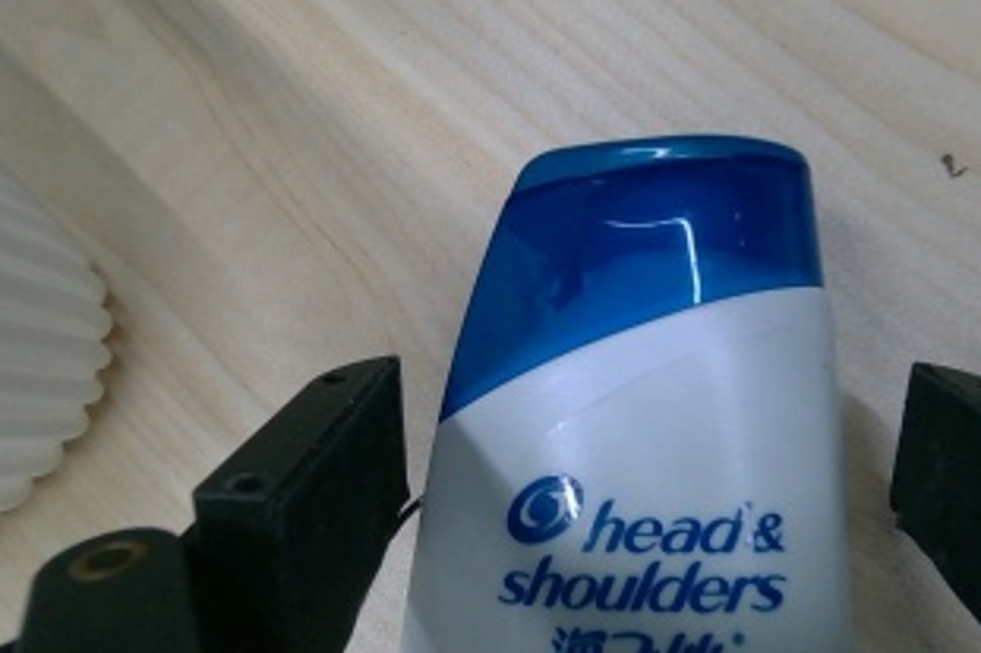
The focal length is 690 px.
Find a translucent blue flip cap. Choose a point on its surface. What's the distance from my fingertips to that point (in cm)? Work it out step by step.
Where the fingertips would meet: at (636, 386), depth ≈ 11.2 cm
Translucent blue flip cap: at (635, 250), depth ≈ 8.6 cm
Forward = object depth - fingertip depth = 8.6 - 11.2 = -2.6 cm
Right of the fingertips ≈ -0.2 cm
Down from the fingertips ≈ -1.8 cm
Total distance = √(forward² + right² + down²) = √((-2.6)² + (-0.2)² + (-1.8)²) = 3.2 cm
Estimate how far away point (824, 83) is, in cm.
12.2
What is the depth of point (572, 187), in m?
0.09
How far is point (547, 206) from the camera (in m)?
0.09
